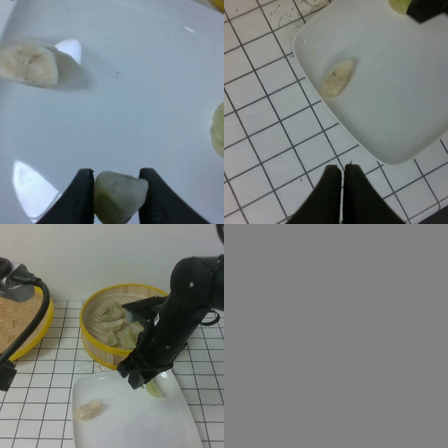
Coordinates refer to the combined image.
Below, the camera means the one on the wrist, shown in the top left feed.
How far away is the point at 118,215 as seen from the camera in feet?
0.309

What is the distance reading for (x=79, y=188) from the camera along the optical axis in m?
0.096

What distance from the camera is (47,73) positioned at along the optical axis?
19.8cm

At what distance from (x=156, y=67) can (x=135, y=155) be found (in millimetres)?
67

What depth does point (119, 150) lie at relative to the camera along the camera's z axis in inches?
8.56

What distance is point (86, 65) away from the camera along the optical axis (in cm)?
21.7

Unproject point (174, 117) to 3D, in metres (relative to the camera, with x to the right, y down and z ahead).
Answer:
(0.046, 0.004, 0.206)

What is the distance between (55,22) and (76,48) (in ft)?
0.084

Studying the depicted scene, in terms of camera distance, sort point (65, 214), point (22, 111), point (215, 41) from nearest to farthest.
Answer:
1. point (65, 214)
2. point (215, 41)
3. point (22, 111)

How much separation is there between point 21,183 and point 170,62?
0.157 m

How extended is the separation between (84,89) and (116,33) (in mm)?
48

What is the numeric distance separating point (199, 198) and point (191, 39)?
4.48 inches

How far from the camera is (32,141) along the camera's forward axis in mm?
233

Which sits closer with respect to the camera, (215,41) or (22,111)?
(215,41)

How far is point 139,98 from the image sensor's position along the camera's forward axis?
0.210 m

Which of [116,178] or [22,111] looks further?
[22,111]

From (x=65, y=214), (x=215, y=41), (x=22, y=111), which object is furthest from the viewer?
(x=22, y=111)

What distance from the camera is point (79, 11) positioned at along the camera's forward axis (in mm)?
211

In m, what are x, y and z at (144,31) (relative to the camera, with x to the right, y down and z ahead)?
(0.023, -0.058, 0.203)

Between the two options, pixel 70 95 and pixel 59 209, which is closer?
pixel 59 209

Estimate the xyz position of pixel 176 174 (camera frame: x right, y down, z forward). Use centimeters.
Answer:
(4.7, 4.6, 20.9)

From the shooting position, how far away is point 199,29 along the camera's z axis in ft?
0.627

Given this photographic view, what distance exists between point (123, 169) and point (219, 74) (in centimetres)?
9.8
